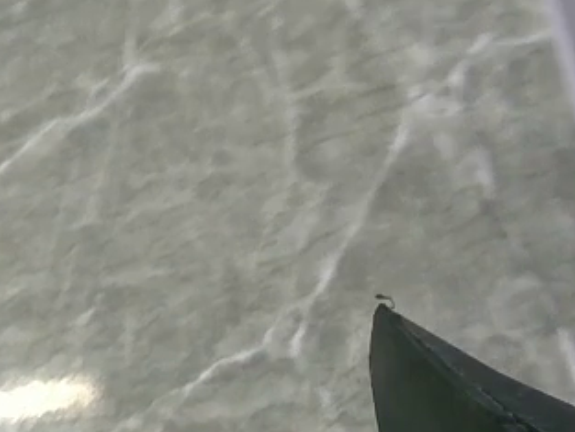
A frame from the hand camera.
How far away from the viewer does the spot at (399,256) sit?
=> Approximately 418 mm.
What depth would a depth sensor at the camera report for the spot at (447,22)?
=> It's roughly 461 mm from the lens.
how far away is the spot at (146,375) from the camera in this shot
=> 397 mm or so.
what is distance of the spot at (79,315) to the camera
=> The spot at (79,315) sits about 407 mm away.
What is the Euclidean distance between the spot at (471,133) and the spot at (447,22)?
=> 73 mm
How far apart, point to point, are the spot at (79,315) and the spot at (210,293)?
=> Roughly 77 mm.
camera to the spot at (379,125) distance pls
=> I'd estimate 442 mm.
